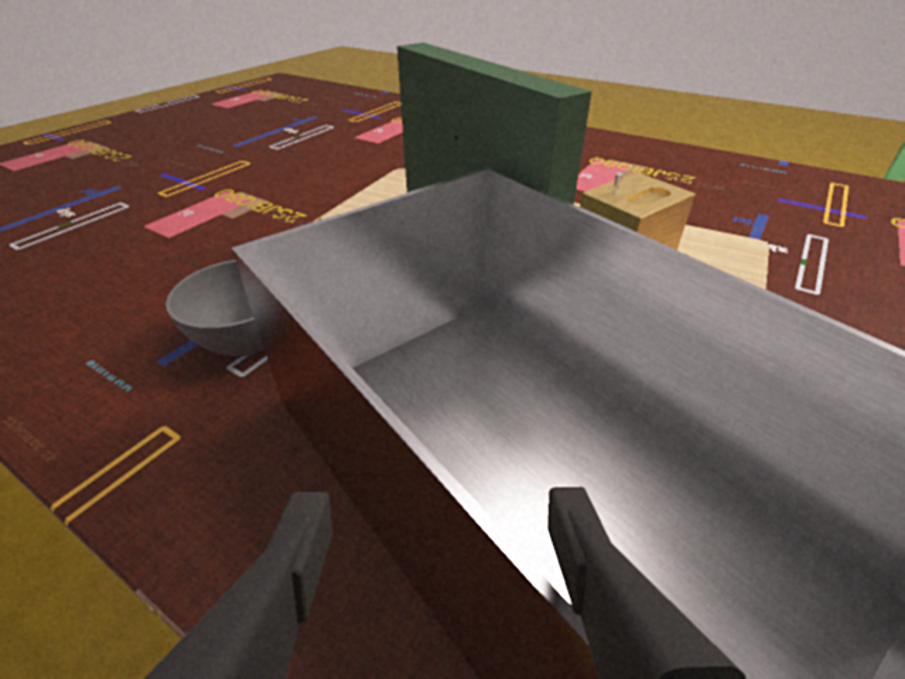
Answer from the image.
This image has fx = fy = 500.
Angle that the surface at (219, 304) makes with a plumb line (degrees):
32
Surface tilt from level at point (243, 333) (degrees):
80
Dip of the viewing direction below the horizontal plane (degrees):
40
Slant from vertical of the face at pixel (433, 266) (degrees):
0
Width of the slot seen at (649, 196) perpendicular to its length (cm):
2
